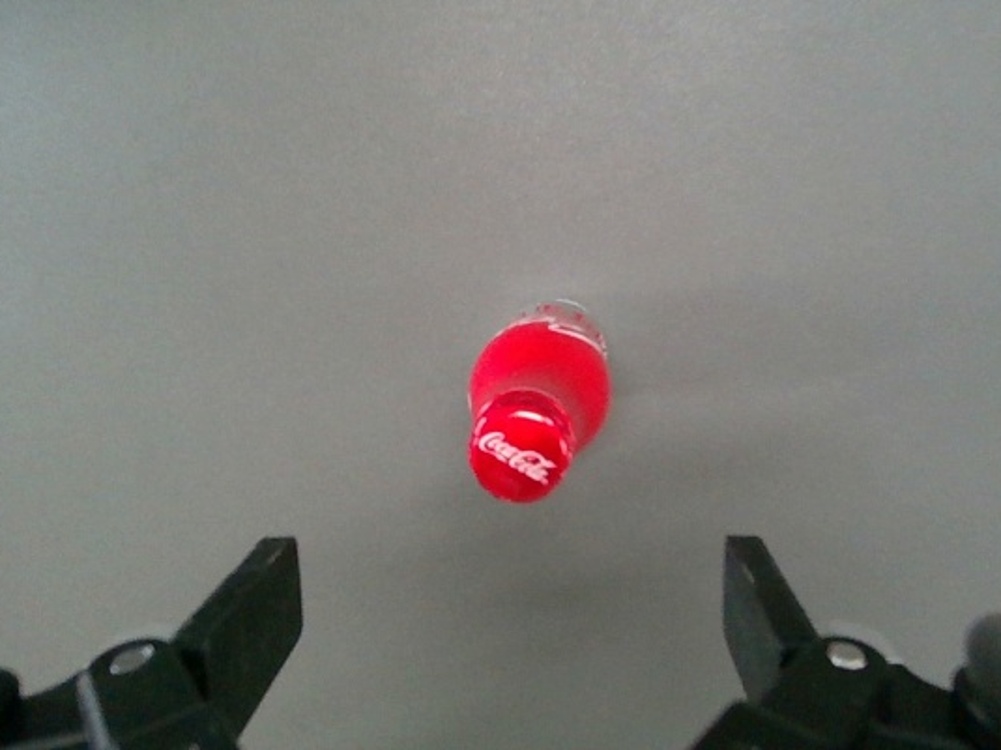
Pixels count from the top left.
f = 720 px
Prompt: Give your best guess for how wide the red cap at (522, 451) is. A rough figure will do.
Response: Approximately 26 millimeters.

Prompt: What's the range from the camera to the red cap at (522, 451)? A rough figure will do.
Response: Roughly 180 millimeters from the viewpoint.

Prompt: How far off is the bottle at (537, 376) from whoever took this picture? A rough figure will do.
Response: Estimated at 211 millimeters.

